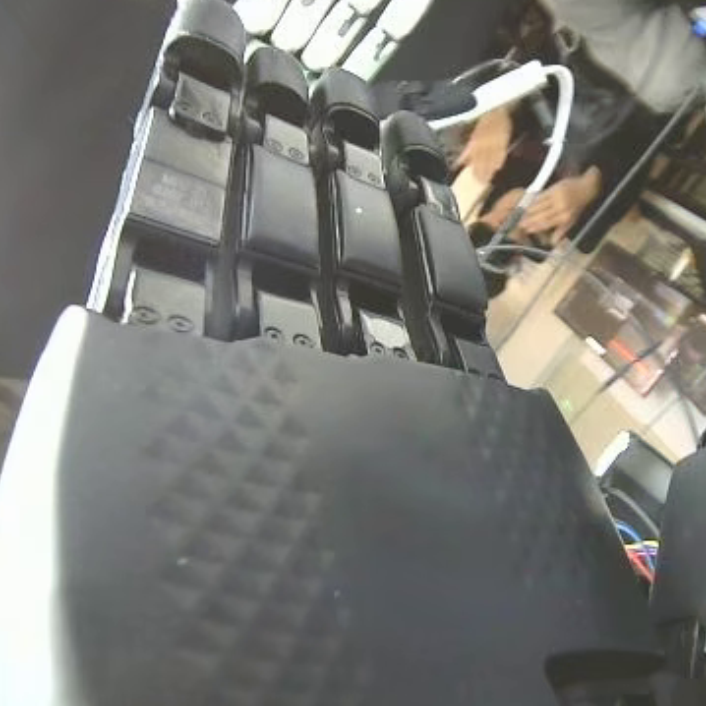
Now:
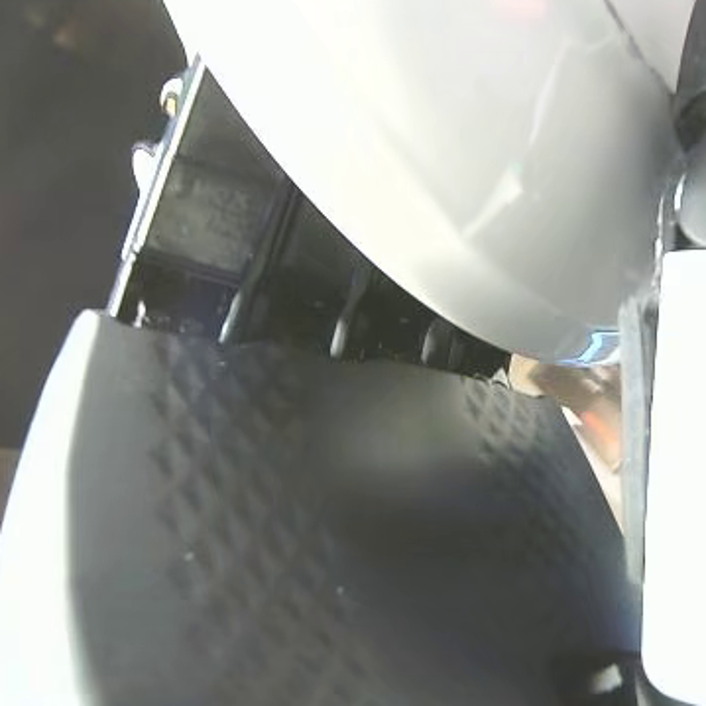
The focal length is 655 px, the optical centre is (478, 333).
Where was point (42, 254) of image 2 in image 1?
[81, 180]
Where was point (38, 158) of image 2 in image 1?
[71, 83]
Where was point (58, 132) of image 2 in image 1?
[87, 56]
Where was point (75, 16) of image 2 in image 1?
out of view
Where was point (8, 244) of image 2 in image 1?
[50, 171]
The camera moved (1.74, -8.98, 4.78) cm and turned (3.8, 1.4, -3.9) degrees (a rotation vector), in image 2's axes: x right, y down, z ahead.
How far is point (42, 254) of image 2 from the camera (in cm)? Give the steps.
Same point in image 1: (81, 180)
Lens distortion: too large to triangulate
Estimated depth ~ 89.3 cm
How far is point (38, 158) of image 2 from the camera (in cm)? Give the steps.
Same point in image 1: (71, 83)
Lens distortion: too large to triangulate
Estimated depth ~ 81.5 cm
